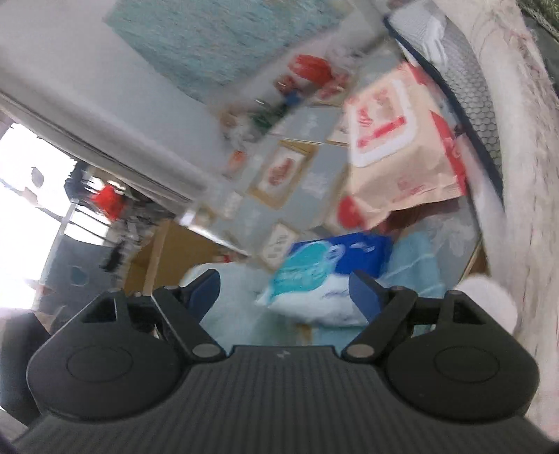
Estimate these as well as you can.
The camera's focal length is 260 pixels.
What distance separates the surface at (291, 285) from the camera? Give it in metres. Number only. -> 0.246
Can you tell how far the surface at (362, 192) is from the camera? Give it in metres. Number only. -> 0.241
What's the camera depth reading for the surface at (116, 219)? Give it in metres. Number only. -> 2.015
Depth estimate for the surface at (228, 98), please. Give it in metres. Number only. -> 1.827
